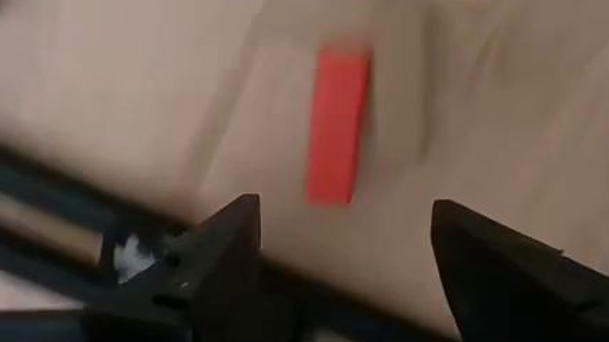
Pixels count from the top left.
| depth offset the surface at (219, 133) relative to the surface at (570, 265) (m) | 0.16 |
| depth of the red block at (337, 142) (m) | 0.21 |
| the surface at (251, 173) z distance from camera (m) | 0.24 |
| the surface at (302, 136) or the surface at (230, 323) in front | surface at (230, 323) |
| lens-to-surface at (146, 16) distance (m) | 0.21 |
| distance from camera to the surface at (315, 234) (m) | 0.25 |
| Euclidean the red block at (337, 142)–the surface at (251, 173) (m) | 0.05 |
